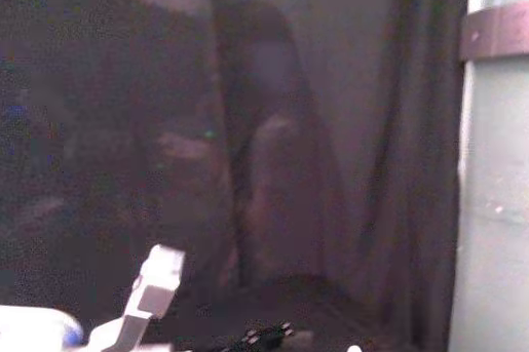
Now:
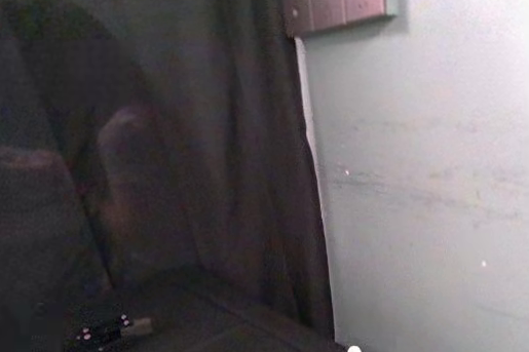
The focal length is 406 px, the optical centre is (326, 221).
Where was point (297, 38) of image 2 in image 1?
[469, 62]
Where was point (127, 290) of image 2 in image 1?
[255, 290]
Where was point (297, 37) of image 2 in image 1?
[470, 61]
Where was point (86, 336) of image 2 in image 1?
[252, 339]
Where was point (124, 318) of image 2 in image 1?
[286, 327]
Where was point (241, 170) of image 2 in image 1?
[384, 190]
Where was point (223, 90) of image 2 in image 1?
[382, 107]
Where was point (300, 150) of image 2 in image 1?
[449, 178]
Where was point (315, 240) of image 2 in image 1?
[446, 274]
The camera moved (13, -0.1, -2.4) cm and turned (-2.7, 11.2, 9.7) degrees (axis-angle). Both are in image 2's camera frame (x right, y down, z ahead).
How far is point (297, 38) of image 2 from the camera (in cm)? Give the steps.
Same point in image 1: (469, 62)
Lens distortion: small
Without the rotation = (469, 62) rotated by (2.7, -11.2, -9.7) degrees = (358, 32)
Shift in x = 358 - 297 = 61 px
Pixels from centre = 358 - 326 = 32 px
Depth = (focal length × move right - pixels from centre × move ahead) / shift = (406 × 13 - 32 × (-2.4)) / 61 = (5278 - (-76.8)) / 61 = 5354.8 / 61 = 87.8 cm
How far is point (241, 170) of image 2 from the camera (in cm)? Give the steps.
Same point in image 1: (384, 190)
Lens distortion: small
Without the rotation = (384, 190) rotated by (2.7, -11.2, -9.7) degrees = (297, 168)
Shift in x = 297 - 241 = 56 px
Pixels from centre = 297 - 326 = -29 px
Depth = (focal length × move right - pixels from centre × move ahead) / shift = (406 × 13 - (-29) × (-2.4)) / 56 = (5278 - 69.6) / 56 = 5208.4 / 56 = 93.0 cm
